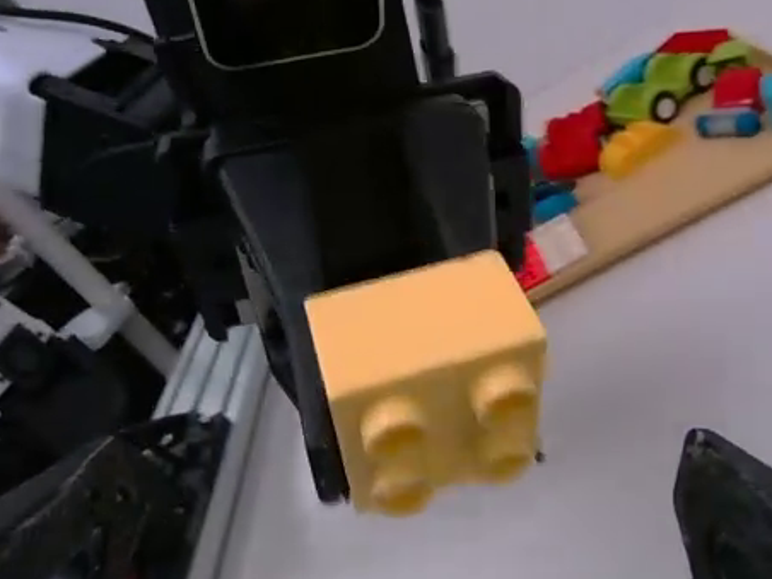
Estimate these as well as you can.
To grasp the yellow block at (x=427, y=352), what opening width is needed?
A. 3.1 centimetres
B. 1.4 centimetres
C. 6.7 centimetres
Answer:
A. 3.1 centimetres
